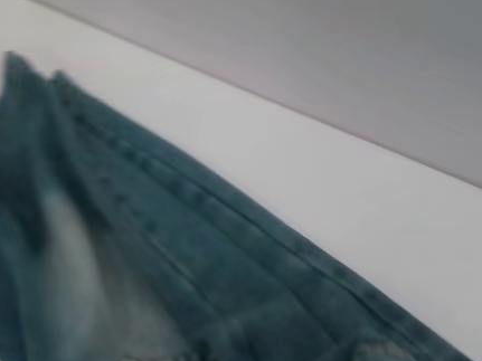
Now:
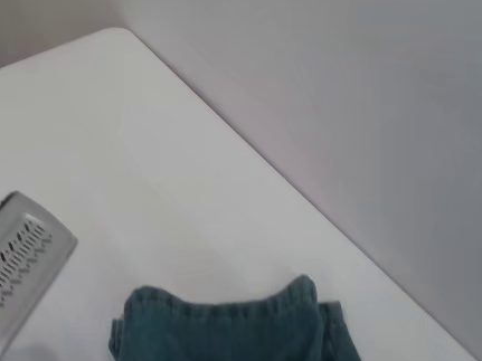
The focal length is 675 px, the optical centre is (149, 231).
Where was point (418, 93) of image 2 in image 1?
out of view
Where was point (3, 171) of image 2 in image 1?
out of view
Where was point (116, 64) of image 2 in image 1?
out of view
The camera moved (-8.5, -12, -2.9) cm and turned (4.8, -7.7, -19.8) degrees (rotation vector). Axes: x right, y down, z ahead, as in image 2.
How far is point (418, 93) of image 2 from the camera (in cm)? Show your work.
Same point in image 1: out of view, so can't triangulate
Depth by eye ≈ 43.2 cm
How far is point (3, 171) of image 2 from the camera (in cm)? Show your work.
Same point in image 1: out of view, so can't triangulate
Depth by eye ≈ 69.8 cm
